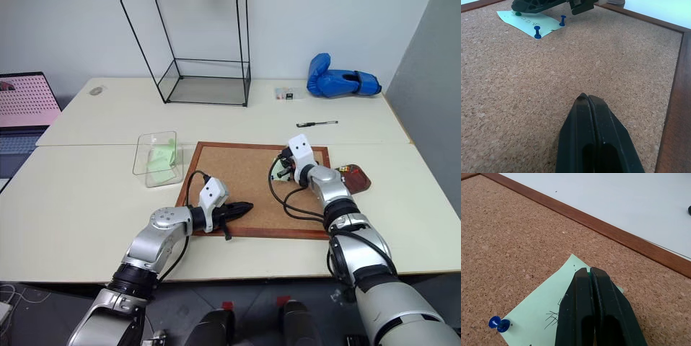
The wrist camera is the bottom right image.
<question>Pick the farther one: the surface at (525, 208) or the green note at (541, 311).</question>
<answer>The surface at (525, 208)</answer>
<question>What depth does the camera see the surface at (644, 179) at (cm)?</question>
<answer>25.5 centimeters</answer>
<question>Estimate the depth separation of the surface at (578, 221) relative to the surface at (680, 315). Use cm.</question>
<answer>5.6 centimeters</answer>
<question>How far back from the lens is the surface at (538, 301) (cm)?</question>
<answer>10.1 centimeters</answer>
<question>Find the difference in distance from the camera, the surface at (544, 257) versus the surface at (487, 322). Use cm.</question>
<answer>3.4 centimeters</answer>
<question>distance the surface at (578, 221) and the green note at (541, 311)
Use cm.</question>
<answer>10.2 centimeters</answer>
